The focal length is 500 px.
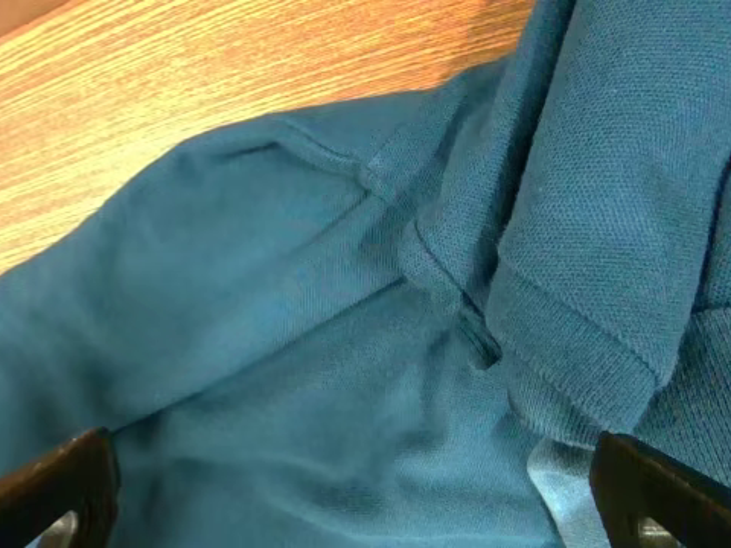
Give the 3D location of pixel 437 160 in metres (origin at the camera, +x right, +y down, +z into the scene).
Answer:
(0.026, -0.041, 0.179)

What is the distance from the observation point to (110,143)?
242 mm

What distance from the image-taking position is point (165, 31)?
227 mm

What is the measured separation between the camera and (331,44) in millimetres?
203

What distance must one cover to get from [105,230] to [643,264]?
22.6 cm

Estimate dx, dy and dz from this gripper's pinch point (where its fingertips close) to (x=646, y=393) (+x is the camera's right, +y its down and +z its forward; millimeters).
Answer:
(68, -6, 23)

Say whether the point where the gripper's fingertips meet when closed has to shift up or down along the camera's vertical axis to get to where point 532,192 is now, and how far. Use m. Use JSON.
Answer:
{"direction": "up", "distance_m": 0.056}

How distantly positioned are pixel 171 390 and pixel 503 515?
156 millimetres

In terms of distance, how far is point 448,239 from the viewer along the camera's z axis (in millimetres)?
150

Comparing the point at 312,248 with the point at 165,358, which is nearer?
the point at 312,248

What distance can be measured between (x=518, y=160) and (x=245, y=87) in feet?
0.426

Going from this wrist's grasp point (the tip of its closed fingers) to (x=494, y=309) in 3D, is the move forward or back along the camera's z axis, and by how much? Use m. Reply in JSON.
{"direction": "forward", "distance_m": 0.043}

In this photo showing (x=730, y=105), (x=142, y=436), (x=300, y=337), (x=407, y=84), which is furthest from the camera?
(x=142, y=436)

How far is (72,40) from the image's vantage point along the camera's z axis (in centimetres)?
24.5

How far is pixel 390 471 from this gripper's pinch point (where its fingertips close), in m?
0.122

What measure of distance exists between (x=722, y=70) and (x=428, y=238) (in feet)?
0.275

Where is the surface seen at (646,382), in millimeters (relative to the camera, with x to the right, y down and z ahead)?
(67, 26, 117)

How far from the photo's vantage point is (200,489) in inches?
9.32

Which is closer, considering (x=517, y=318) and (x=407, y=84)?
(x=517, y=318)

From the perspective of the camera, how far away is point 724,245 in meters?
0.122

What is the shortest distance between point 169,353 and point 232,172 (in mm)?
90

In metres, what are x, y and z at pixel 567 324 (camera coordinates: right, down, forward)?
(0.050, 0.013, 0.123)

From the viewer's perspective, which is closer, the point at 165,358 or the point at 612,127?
the point at 612,127

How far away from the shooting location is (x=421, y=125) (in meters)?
0.182

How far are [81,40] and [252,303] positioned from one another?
0.160 m

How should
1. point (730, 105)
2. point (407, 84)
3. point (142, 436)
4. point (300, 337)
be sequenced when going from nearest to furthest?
1. point (730, 105)
2. point (407, 84)
3. point (300, 337)
4. point (142, 436)

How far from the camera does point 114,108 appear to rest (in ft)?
0.786
